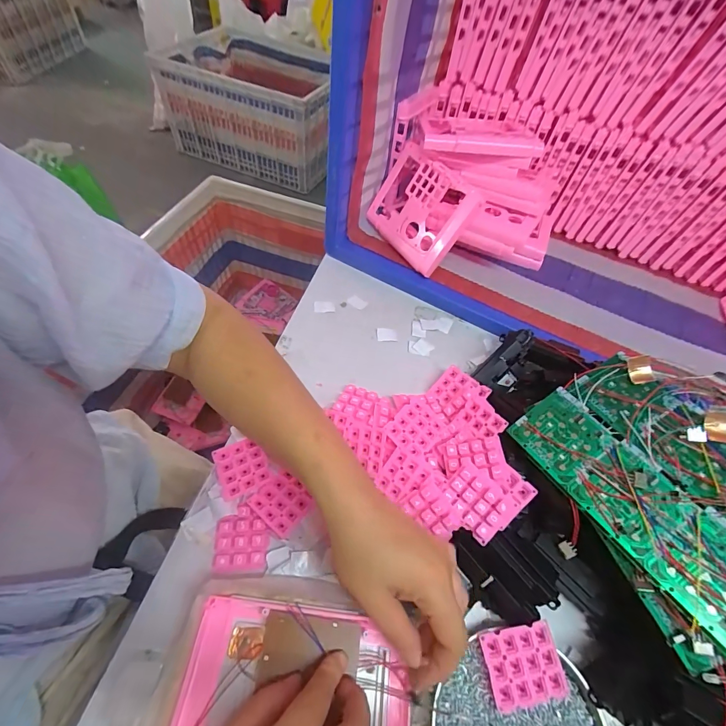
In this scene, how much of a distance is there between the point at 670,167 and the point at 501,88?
0.279 meters

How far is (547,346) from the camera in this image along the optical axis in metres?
0.470

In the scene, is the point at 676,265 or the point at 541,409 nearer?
the point at 541,409

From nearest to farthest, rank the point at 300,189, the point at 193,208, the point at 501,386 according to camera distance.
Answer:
the point at 501,386 → the point at 193,208 → the point at 300,189

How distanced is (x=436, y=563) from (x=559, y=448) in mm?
184

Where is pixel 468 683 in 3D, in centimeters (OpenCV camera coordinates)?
(8.6, 26.1, 29.5)

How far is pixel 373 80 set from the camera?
44.3cm

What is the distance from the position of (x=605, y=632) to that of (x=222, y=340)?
0.416m

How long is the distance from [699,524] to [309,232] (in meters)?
1.117

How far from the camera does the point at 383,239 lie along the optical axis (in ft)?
1.946

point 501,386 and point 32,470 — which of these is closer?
point 32,470

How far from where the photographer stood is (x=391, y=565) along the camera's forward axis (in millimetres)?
245

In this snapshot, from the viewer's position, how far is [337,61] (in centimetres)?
38.8

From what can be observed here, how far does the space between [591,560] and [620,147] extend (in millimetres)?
576

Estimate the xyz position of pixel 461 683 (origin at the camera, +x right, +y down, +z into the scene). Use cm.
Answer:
(8.0, 26.1, 29.5)

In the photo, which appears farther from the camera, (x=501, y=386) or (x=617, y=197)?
(x=617, y=197)

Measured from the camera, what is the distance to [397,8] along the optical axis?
1.479 ft

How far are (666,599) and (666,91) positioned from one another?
613mm

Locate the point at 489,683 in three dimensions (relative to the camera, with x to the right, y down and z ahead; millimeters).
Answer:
(103, 259, 293)

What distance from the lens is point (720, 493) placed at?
30.2 centimetres

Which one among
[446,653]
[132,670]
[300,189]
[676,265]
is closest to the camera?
[446,653]

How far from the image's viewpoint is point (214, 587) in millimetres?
296

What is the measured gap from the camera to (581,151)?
57.2cm
